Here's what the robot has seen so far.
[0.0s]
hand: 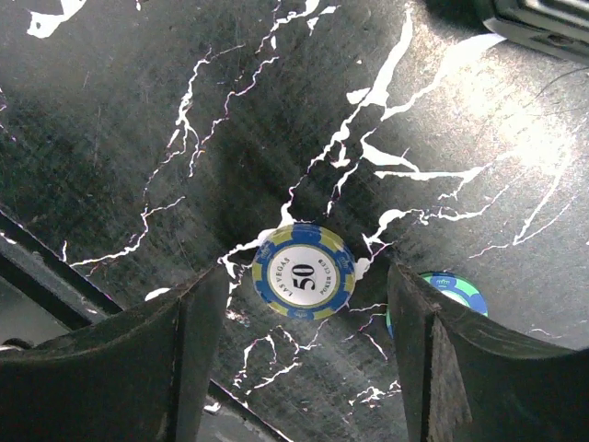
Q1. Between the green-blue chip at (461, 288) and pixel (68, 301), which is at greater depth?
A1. pixel (68, 301)

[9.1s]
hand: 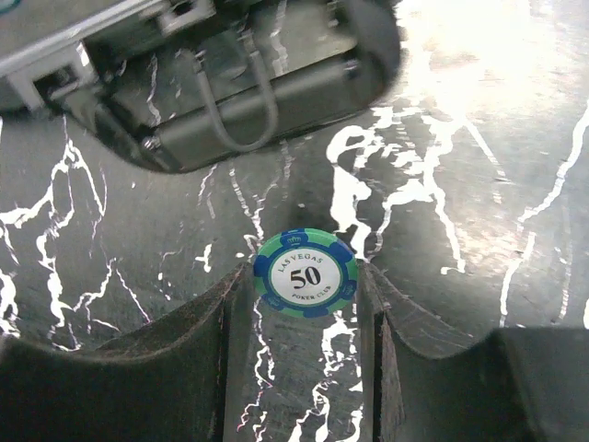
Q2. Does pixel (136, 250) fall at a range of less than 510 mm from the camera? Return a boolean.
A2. True

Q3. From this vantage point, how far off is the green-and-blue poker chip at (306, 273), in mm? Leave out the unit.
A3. 147

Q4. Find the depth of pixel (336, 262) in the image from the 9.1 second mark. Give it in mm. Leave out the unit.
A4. 145

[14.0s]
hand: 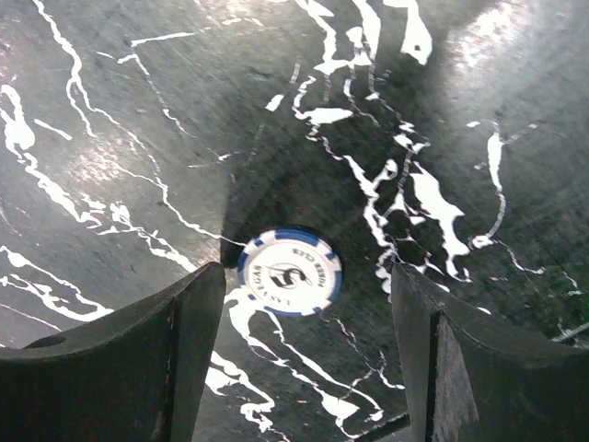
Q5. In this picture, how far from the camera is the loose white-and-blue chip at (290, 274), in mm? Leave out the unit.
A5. 154

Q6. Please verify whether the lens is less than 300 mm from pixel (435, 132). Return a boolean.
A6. True

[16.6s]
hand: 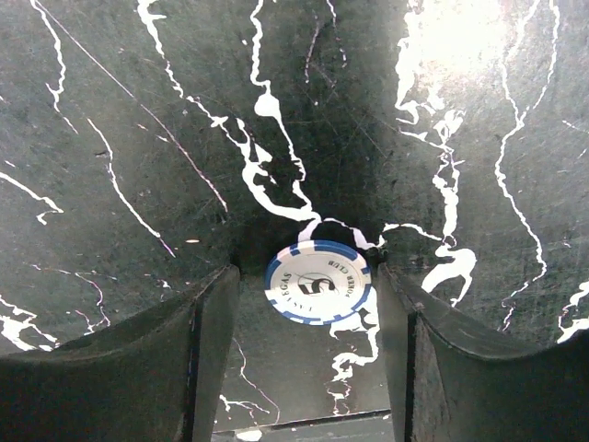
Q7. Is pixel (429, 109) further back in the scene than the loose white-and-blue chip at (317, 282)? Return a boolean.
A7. False

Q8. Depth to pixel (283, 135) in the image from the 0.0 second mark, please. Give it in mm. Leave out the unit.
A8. 141

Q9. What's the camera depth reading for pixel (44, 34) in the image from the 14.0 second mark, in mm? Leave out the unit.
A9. 121

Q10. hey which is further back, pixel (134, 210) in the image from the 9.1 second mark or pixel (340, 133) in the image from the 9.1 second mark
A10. pixel (134, 210) in the image from the 9.1 second mark

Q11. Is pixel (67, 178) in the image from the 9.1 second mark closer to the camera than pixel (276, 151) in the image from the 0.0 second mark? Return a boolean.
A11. False

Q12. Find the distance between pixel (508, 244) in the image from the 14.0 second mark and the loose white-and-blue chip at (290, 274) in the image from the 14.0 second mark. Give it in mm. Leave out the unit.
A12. 81

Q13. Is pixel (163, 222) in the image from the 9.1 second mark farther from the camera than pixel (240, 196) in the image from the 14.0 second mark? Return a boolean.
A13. True

